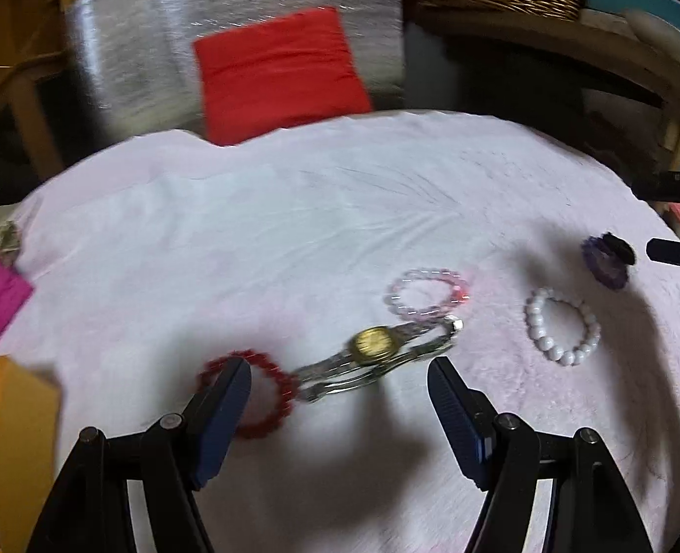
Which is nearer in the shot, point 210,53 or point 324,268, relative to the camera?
point 324,268

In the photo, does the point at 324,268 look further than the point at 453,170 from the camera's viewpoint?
No

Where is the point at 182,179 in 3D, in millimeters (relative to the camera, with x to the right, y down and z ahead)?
(-228, -142, 382)

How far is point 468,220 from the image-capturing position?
0.846 ft

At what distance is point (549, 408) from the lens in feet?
0.44

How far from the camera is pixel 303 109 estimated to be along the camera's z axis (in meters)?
0.61

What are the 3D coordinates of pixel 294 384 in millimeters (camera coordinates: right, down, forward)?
(-27, 63, 168)

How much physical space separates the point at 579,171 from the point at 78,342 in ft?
2.22

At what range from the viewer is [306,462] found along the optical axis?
0.14 metres

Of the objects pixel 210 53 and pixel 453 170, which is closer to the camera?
pixel 453 170

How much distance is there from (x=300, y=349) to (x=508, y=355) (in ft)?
0.43

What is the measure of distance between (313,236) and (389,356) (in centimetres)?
13.1

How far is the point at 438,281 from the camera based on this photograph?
0.21 metres

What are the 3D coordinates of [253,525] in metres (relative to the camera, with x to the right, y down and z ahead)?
(-0.044, 0.128, 0.112)

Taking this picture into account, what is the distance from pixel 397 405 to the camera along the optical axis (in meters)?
0.15

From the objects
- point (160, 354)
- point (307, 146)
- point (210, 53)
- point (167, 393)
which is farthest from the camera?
point (210, 53)

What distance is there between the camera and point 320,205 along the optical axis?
0.29 metres

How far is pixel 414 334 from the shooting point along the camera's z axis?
0.18m

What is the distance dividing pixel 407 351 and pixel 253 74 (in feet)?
2.37

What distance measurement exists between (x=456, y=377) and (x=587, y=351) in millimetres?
143

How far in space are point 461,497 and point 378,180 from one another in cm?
30.3

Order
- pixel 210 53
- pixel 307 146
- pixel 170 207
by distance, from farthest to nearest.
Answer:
pixel 210 53
pixel 307 146
pixel 170 207

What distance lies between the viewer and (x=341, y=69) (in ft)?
2.06
